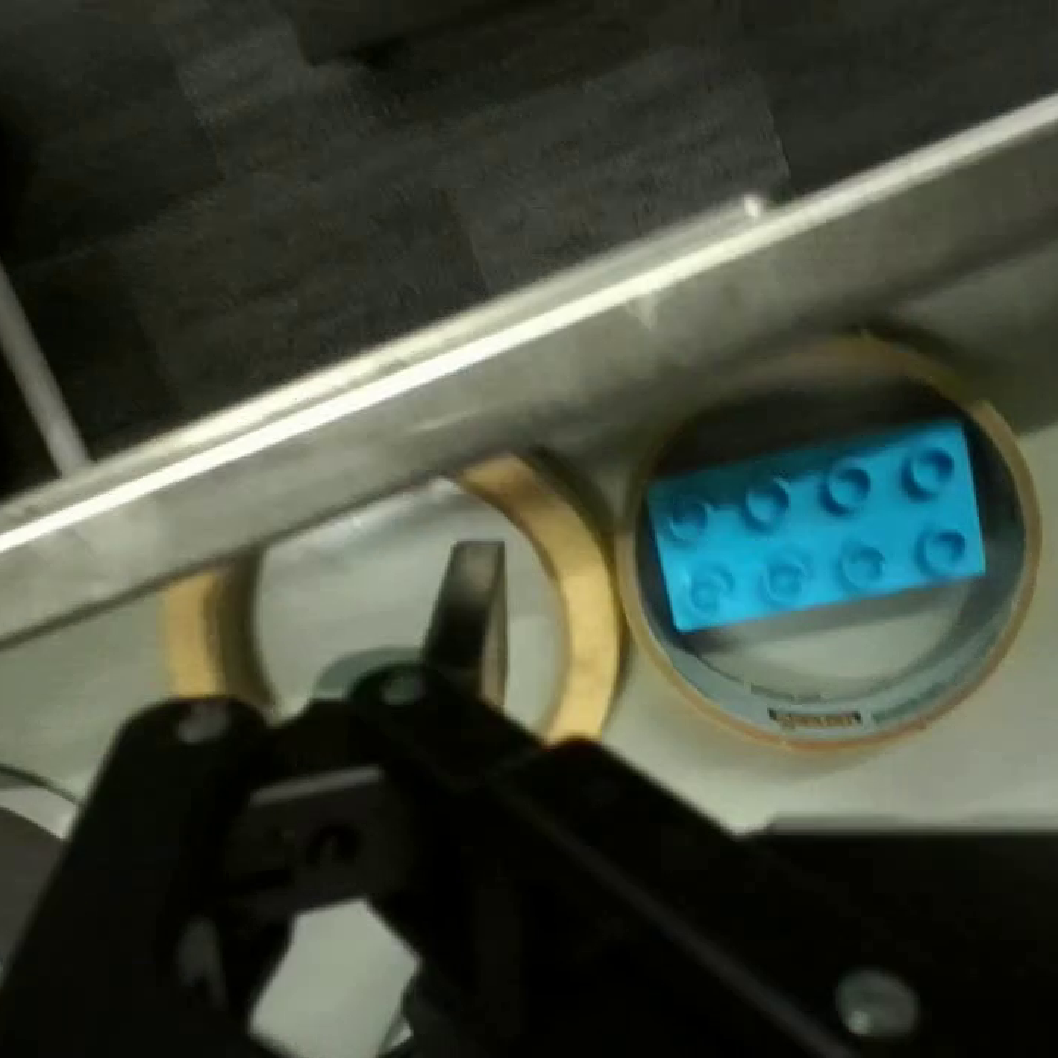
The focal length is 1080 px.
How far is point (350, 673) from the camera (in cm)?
24.9
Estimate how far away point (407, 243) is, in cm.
105.4
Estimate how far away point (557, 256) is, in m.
1.048
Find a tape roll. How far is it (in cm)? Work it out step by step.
Position in the image: (898, 704)
Edge pixels: (659, 656), (1016, 447)
Span in pixels = sqrt((1016 - 659)**2 + (656 - 447)**2) = 414 px
True span ~ 8.5 cm
Depth = focal length * true span / span in pixels = 1080 * 8.5 / 414 = 22.2 cm
